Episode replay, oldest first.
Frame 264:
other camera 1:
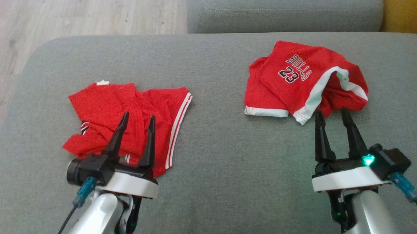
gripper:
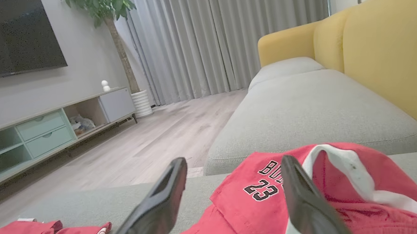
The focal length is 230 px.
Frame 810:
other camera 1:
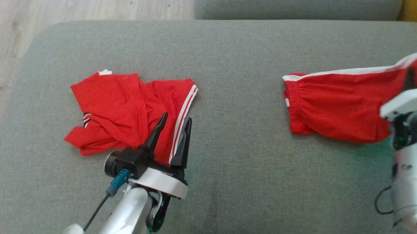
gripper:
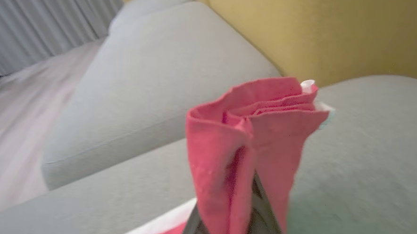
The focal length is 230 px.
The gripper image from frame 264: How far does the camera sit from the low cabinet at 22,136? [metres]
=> 1.9 meters.
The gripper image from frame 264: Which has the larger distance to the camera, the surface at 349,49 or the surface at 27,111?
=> The surface at 27,111.
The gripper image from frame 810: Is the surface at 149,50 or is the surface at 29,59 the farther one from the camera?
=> The surface at 29,59.
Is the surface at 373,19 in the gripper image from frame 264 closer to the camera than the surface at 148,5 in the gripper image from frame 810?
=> Yes.
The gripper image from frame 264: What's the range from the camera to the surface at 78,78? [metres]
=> 2.9 meters.
